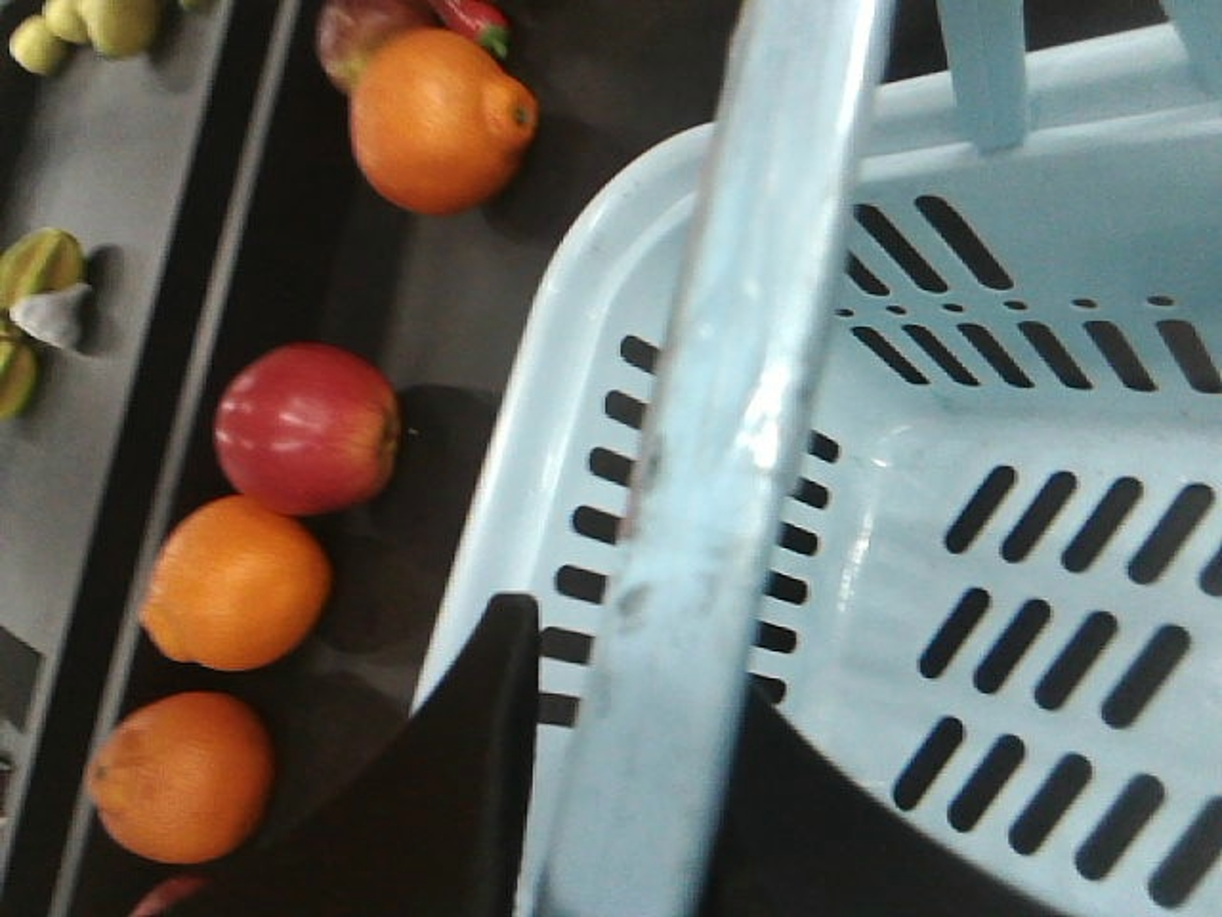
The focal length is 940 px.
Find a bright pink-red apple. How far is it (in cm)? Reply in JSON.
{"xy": [308, 419], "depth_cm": 47.1}
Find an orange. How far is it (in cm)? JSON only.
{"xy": [443, 123], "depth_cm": 45.5}
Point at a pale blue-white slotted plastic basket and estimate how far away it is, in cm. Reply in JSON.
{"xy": [990, 631], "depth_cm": 28.8}
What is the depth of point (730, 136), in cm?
8.6
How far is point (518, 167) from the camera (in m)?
0.496
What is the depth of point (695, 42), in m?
0.443
